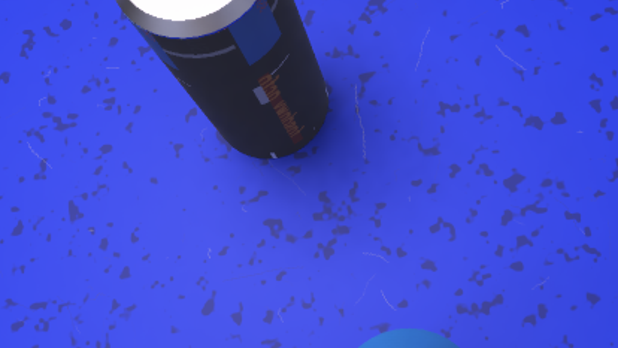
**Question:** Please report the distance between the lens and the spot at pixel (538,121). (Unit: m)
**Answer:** Approx. 0.379 meters.

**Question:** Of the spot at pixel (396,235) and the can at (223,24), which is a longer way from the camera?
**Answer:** The spot at pixel (396,235).

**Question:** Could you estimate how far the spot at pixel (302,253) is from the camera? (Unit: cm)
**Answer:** Approx. 38.0 centimeters.

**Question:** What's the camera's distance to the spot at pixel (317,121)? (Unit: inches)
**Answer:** Approx. 15.0 inches.

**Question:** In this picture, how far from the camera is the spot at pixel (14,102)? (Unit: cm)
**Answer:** Approx. 42.4 centimeters.

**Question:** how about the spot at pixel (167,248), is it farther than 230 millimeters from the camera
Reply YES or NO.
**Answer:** YES.

